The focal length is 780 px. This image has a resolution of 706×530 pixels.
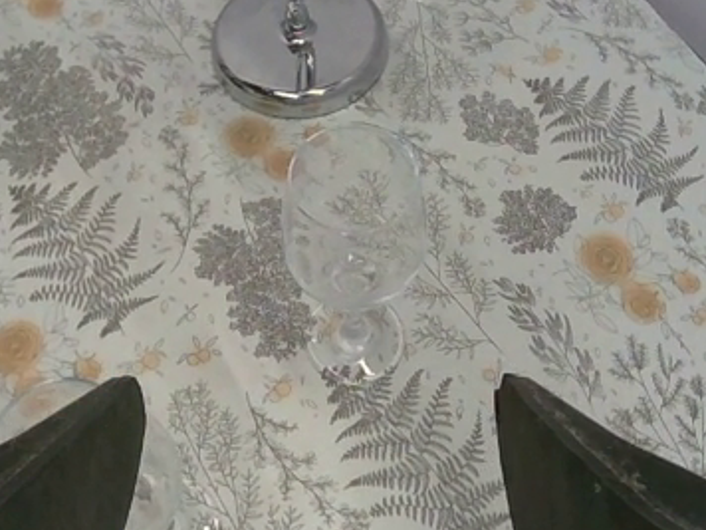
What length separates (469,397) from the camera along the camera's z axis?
52.2cm

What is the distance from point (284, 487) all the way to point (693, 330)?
30.1 cm

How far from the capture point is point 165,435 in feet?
1.66

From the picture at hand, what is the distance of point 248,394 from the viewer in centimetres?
52.2

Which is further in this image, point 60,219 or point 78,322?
point 60,219

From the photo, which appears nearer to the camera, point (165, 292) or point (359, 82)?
point (165, 292)

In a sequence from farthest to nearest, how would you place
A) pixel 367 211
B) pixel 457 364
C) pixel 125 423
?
pixel 367 211
pixel 457 364
pixel 125 423

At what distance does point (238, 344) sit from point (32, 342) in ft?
0.48

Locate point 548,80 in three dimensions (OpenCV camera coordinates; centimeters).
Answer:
(16.0, -15.1, 65.0)

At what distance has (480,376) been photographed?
52.9 cm

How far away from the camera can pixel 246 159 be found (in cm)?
61.2

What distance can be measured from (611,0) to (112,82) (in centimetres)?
43.5

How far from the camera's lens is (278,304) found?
21.78 inches

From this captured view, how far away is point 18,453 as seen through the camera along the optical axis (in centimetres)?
10.0

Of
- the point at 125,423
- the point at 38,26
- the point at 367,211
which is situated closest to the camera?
the point at 125,423

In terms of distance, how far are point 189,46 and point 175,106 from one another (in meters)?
0.06

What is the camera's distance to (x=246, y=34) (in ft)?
2.11

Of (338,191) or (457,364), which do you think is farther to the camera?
(338,191)

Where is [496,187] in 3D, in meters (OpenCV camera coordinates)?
(0.109, -0.058, 0.600)

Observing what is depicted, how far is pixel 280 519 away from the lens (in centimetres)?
48.4

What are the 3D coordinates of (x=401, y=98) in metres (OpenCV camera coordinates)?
(0.039, -0.135, 0.641)

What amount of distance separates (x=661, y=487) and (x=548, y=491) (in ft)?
0.09

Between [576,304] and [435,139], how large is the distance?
0.559 feet
